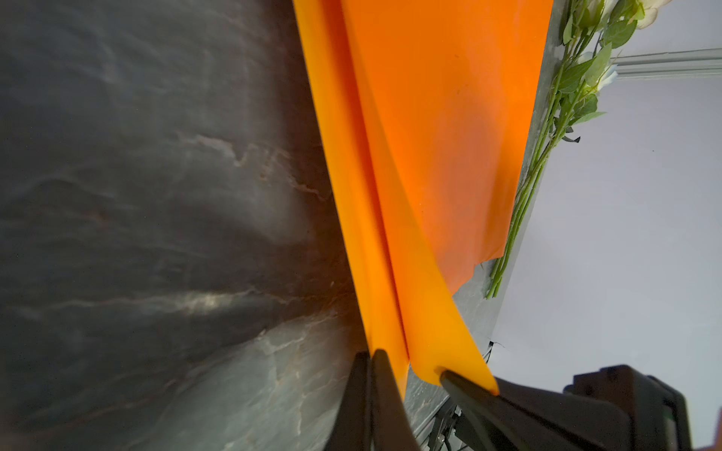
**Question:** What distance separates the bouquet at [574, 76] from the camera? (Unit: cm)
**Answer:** About 39.4 centimetres from the camera.

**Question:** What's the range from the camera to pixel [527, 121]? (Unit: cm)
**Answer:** That's 24.4 centimetres.

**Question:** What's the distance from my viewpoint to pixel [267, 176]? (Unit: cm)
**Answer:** Roughly 7.9 centimetres.

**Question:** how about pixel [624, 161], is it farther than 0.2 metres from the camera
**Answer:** yes

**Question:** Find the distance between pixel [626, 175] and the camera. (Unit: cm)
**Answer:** Its depth is about 58.0 centimetres.

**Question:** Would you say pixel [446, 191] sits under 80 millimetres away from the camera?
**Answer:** no

